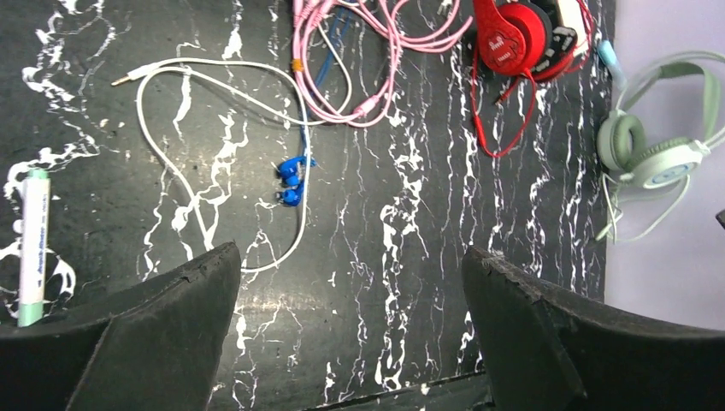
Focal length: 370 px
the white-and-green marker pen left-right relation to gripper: left
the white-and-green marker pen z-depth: 257mm
